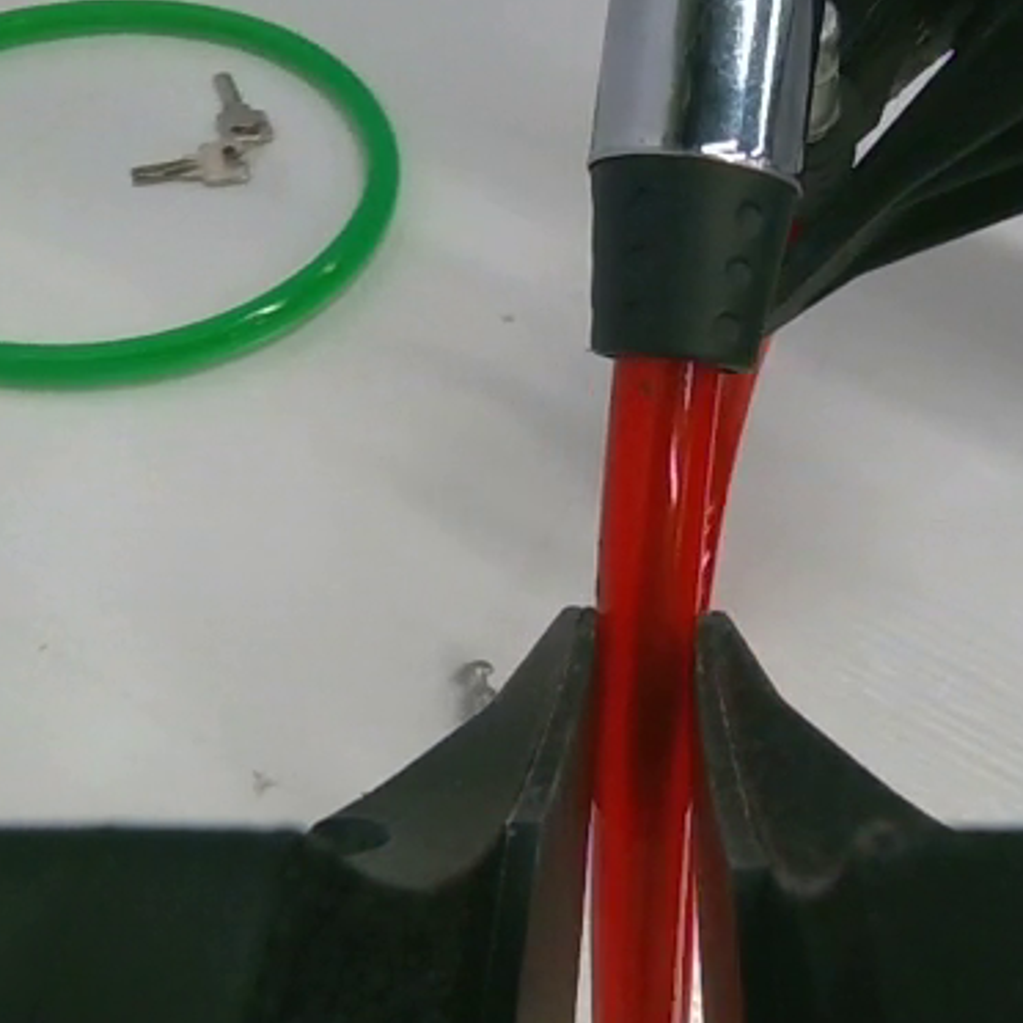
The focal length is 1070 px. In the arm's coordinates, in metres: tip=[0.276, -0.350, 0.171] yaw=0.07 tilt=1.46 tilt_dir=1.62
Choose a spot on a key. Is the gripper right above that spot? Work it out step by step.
Key: at (240, 125)
Going straight down, the gripper lands at: (640, 631)
Offset right in the picture ≈ -0.134 m
Offset up in the picture ≈ 0.269 m
Picture right, in the arm's axes = (cos(yaw), sin(yaw)) = (cos(0.07), sin(0.07)) = (0.998, 0.070)
Picture up, in the arm's axes = (-sin(yaw), cos(yaw)) = (-0.070, 0.998)
Move = offset right × picture right + offset up × picture up = -0.134 × (0.998, 0.070) + 0.269 × (-0.070, 0.998) = (-0.153, 0.259) m
Target = tip + move = (0.276, -0.350) + (-0.153, 0.259) = (0.123, -0.091) m
Length of the move = √((-0.153)² + 0.259²) = 0.301 m
Lined up (within 0.02 m)? 0.301 ≥ 0.02, so no
